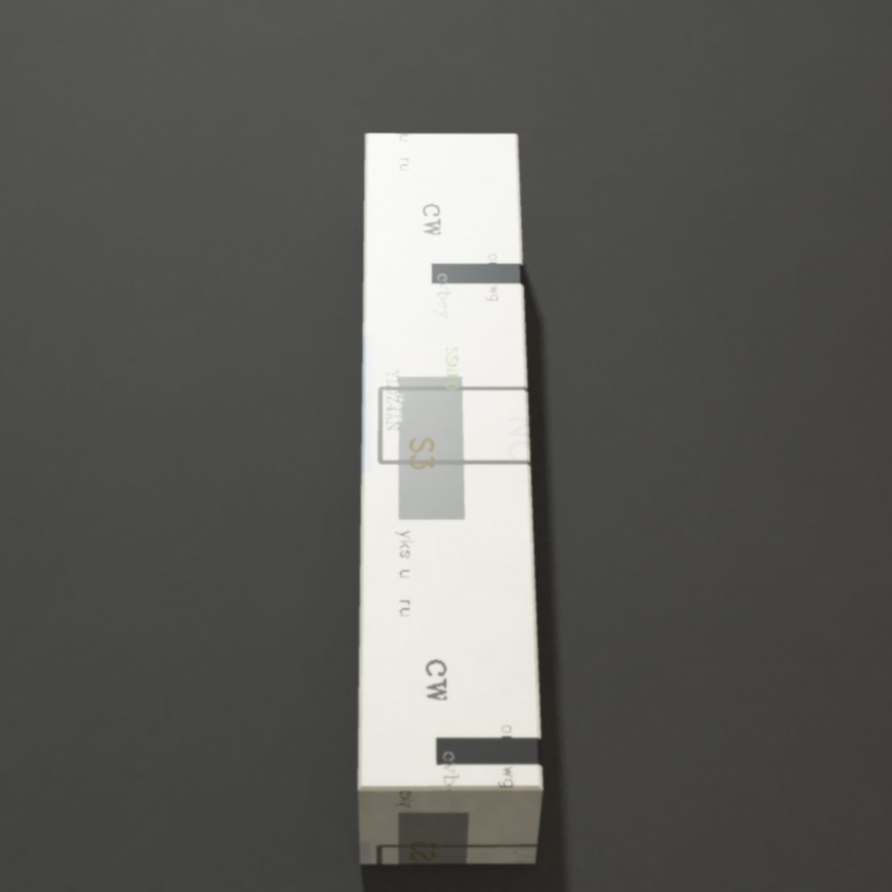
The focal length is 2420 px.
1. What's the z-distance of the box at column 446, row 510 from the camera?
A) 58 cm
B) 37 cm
A
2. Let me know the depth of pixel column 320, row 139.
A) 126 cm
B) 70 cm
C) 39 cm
B
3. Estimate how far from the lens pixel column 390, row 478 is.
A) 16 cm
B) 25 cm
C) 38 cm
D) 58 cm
D
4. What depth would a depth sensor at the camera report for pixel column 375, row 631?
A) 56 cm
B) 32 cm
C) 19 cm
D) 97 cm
A
